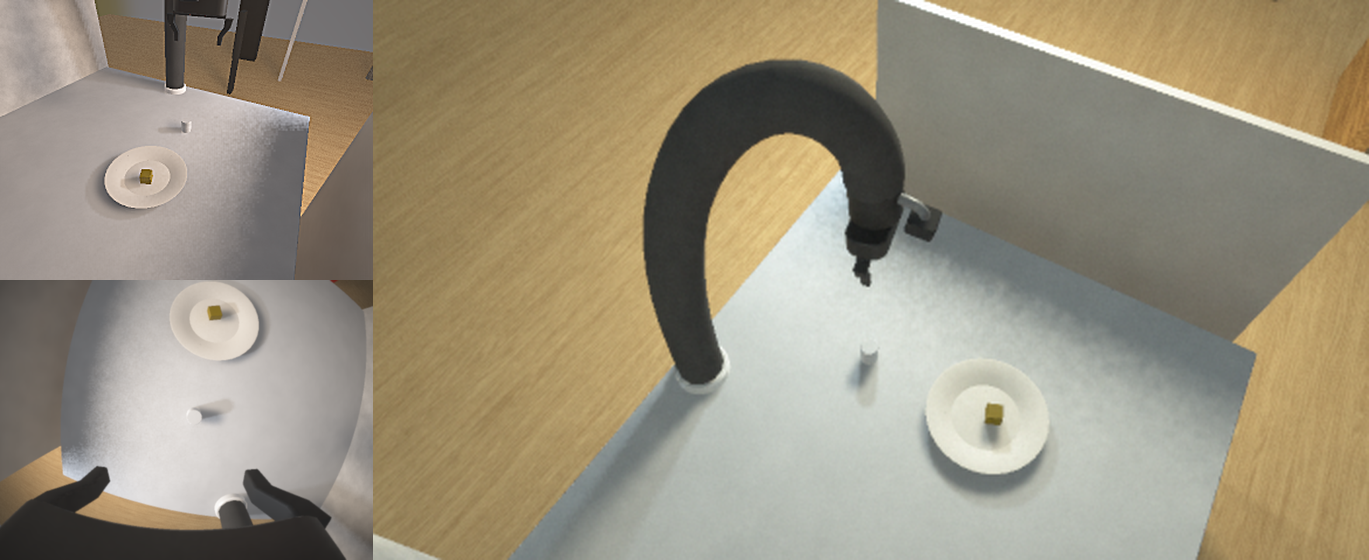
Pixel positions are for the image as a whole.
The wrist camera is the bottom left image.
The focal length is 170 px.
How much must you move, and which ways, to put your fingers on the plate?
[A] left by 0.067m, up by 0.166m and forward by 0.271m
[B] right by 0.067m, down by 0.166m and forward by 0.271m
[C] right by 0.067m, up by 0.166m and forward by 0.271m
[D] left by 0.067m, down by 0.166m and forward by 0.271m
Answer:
C
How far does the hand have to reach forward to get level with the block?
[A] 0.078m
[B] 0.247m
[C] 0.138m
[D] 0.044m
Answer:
B
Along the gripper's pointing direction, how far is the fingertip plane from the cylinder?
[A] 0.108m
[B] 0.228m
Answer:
B
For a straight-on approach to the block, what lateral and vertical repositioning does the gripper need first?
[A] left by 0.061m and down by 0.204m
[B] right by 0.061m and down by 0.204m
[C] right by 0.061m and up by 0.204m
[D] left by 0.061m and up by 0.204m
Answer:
C
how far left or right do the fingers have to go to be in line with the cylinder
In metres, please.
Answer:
right by 0.020m
